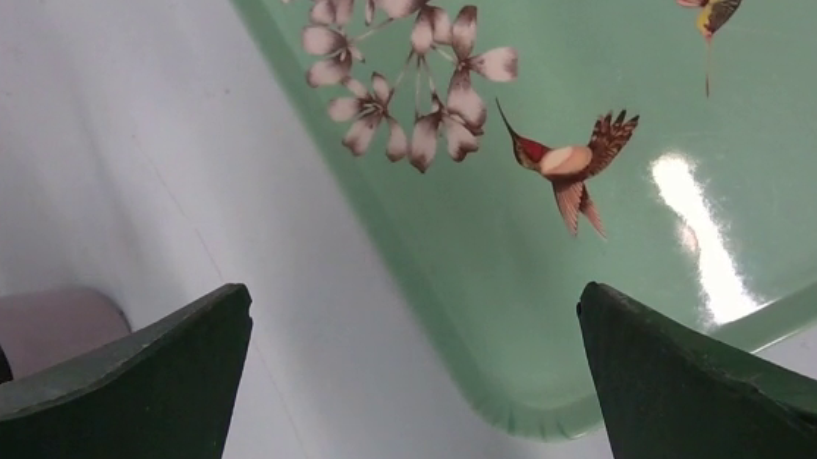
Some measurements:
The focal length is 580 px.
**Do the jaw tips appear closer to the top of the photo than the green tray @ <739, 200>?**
no

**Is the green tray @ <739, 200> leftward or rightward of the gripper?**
right

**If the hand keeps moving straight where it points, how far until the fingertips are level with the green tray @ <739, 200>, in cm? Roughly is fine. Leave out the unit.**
9

